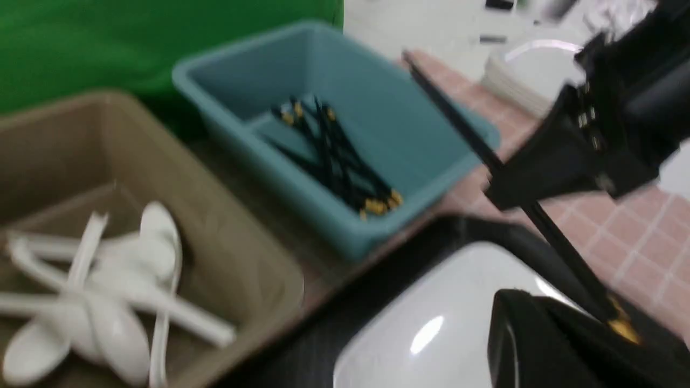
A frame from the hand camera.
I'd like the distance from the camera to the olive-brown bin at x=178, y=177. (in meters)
0.415
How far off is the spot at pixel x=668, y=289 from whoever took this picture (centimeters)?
50.5
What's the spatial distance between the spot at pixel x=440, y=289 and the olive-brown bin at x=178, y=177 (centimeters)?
25.9
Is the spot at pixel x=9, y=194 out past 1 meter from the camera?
No
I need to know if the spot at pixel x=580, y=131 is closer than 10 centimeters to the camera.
No
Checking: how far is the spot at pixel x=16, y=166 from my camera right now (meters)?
0.424
